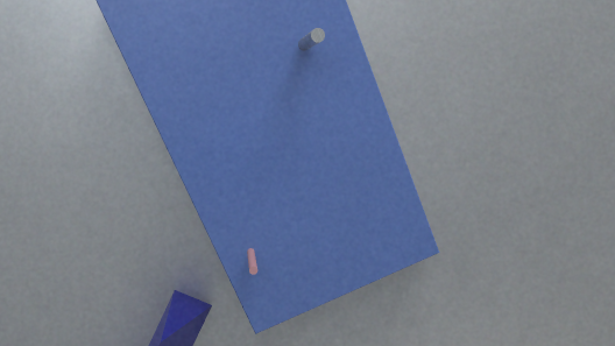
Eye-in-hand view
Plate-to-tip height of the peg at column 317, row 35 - 4.5 centimeters
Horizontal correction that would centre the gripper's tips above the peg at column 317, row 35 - 8.3 centimeters
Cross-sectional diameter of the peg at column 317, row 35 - 0.6 centimeters
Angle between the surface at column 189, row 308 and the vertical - 0°
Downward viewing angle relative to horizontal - 79°
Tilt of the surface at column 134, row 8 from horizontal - 0°
